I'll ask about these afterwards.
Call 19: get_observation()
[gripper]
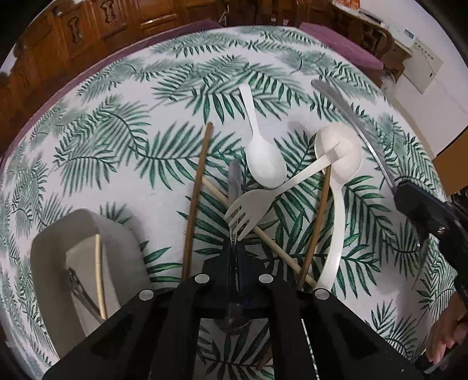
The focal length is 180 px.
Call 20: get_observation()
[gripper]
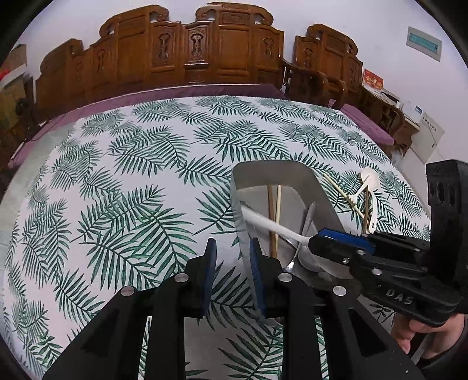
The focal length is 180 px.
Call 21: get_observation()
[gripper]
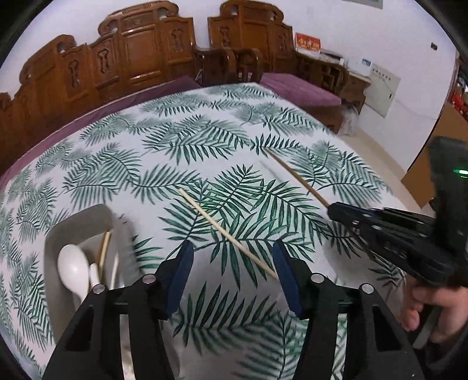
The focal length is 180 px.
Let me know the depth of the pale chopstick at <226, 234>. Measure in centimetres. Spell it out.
twenty-one centimetres

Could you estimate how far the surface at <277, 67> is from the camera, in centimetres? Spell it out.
one hundred eleven centimetres

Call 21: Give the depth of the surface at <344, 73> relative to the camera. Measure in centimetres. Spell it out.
seventy-seven centimetres

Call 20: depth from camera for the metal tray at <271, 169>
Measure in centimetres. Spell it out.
twenty-seven centimetres

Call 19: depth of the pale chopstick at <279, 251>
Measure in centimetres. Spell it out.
thirteen centimetres

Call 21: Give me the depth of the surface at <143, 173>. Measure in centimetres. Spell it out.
twenty-seven centimetres

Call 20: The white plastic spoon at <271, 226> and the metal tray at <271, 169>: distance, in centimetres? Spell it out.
ten centimetres

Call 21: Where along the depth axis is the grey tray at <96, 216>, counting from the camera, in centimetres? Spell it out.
seventeen centimetres

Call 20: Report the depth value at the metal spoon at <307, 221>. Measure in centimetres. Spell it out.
twenty-five centimetres

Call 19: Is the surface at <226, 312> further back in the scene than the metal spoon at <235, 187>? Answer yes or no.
no

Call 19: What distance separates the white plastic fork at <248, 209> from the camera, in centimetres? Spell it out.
fourteen centimetres

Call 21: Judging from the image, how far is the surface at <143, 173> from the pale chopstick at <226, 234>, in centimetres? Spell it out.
eighteen centimetres

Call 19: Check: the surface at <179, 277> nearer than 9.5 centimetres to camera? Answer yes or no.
no

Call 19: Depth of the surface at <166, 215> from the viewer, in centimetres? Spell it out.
fifteen centimetres

